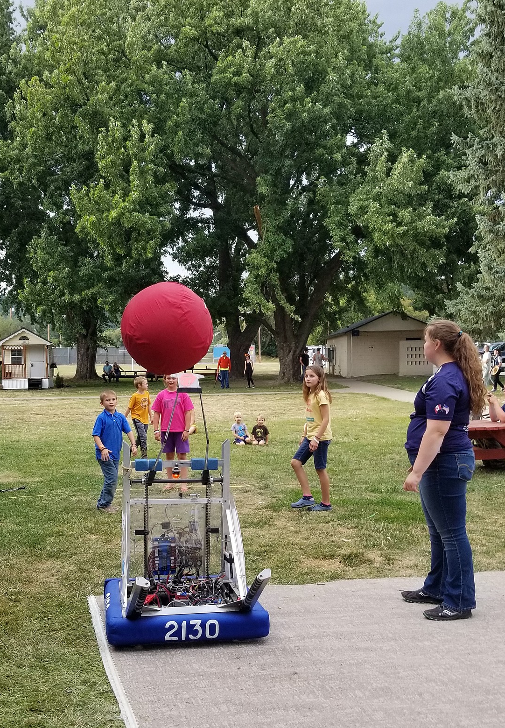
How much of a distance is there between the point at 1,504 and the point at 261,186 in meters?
23.4

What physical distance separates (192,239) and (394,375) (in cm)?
1453

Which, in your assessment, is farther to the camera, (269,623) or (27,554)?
(27,554)

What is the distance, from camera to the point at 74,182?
3240 cm

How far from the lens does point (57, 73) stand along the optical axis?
3051cm

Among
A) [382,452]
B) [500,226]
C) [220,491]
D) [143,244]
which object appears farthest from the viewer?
[143,244]

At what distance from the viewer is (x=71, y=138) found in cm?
3198

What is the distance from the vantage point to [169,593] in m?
4.77

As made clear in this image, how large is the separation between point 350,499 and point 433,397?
4331 mm

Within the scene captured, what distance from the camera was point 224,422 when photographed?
17845 millimetres

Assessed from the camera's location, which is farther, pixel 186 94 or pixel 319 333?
pixel 319 333

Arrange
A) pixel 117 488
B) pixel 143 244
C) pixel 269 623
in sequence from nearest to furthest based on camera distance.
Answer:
pixel 269 623 → pixel 117 488 → pixel 143 244

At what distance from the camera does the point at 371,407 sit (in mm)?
21720

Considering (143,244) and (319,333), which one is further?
(319,333)

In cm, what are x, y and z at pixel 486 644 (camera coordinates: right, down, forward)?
(140, 169, 449)

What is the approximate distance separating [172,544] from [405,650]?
1651mm

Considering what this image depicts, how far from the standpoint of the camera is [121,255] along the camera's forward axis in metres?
30.3

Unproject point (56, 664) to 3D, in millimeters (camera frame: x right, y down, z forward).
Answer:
(-1099, 1685, 4189)

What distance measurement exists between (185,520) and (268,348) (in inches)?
2931

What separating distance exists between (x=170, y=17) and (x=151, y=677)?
107 ft

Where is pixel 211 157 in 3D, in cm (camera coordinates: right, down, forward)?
(-179, -897, 3237)

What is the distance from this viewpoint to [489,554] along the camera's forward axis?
21.4 feet

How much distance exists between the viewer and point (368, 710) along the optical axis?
362 centimetres
